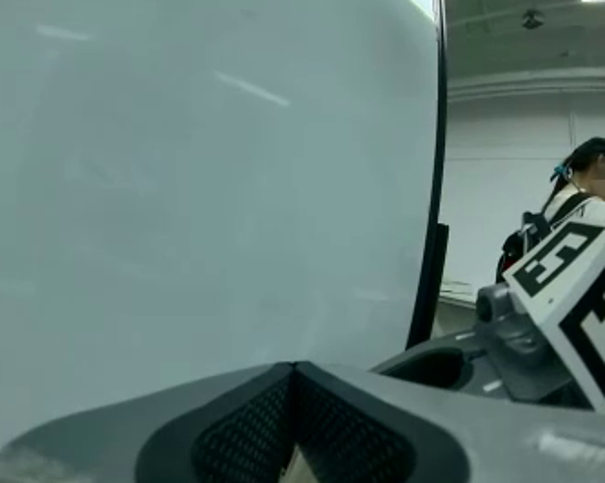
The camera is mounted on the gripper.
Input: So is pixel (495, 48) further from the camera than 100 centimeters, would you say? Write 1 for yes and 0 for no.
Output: 1
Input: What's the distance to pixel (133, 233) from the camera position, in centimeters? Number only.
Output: 12.0
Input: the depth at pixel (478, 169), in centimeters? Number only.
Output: 280.0
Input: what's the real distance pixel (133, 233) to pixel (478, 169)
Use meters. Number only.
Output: 3.493
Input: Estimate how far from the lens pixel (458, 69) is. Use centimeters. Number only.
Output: 269.5
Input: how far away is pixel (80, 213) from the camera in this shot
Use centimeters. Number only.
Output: 10.2
